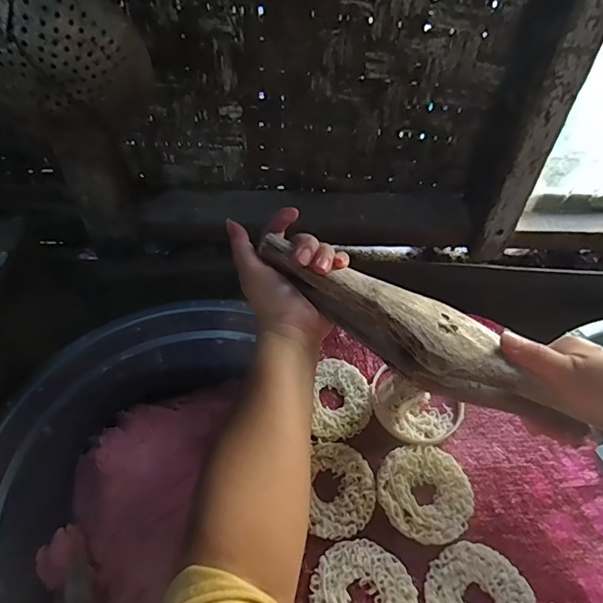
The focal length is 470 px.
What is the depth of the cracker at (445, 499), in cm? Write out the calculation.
Endpoints: (425, 446), (425, 545)
True span ≈ 8.5 cm
Apparent span = 545 − 446 = 99 px
Depth = focal length × true span / apparent span = 470 × 8.5 / 99 = 40.4 cm
